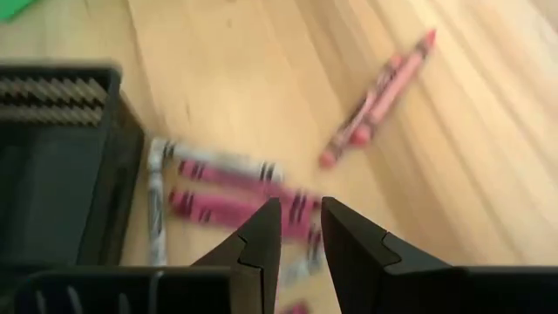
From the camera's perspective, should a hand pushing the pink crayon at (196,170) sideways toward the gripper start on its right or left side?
left
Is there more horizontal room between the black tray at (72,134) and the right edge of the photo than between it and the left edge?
yes
